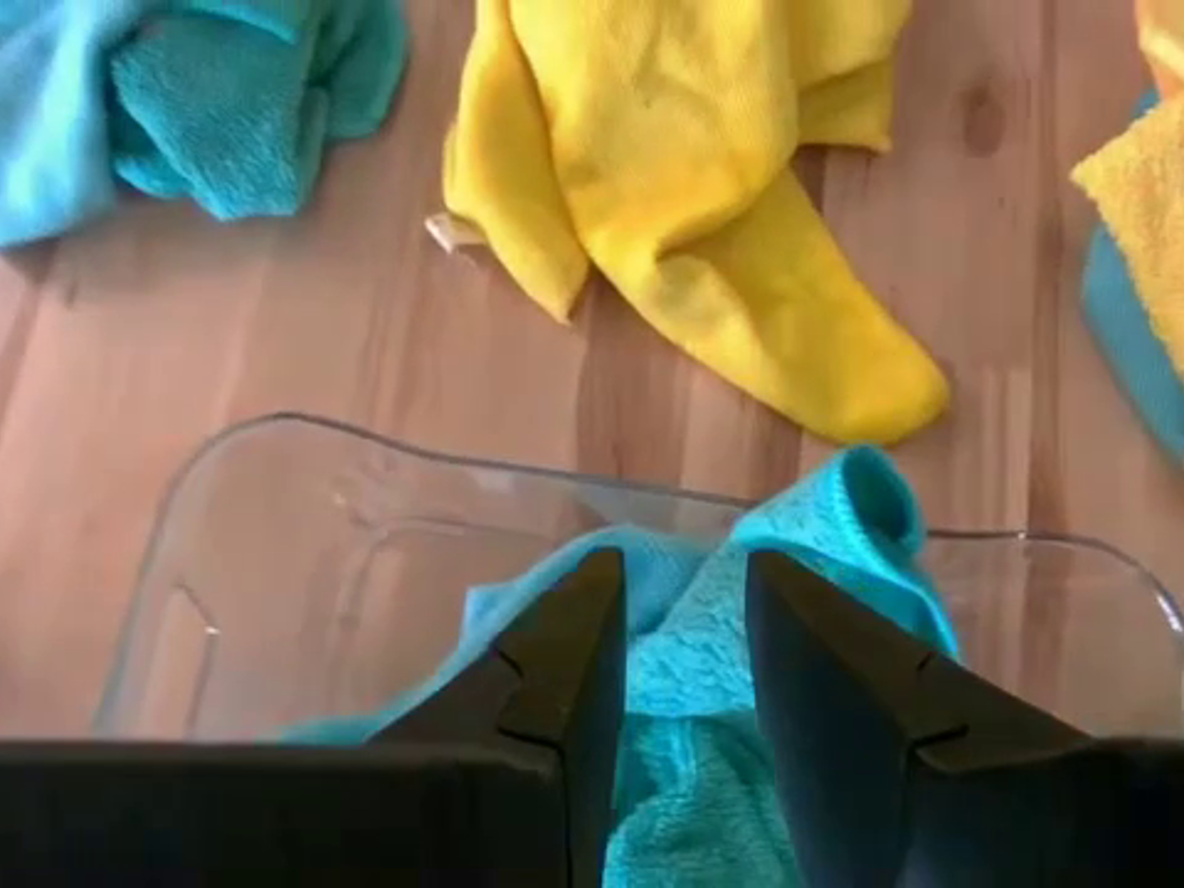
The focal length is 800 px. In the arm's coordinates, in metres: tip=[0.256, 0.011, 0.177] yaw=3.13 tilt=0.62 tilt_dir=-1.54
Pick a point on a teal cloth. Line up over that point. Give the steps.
Teal cloth: pixel (817, 534)
Where the gripper would land: (673, 632)
Error right in the picture ≈ 0.035 m
Error up in the picture ≈ 0.021 m
Picture right, in the arm's axes = (cos(yaw), sin(yaw)) = (cos(3.13), sin(3.13)) = (-1.000, 0.012)
Picture up, in the arm's axes = (-sin(yaw), cos(yaw)) = (-0.012, -1.000)
Move = error right · picture right + error up · picture up = 0.035 · (-1.000, 0.012) + 0.021 · (-0.012, -1.000) = (-0.035, -0.021) m
Goal = tip + move = (0.256, 0.011) + (-0.035, -0.021) = (0.221, -0.010) m
Distance to move = √((-0.035)² + (-0.021)²) = 0.041 m
Lined up before the move (within 0.02 m)? 0.041 ≥ 0.02, so no
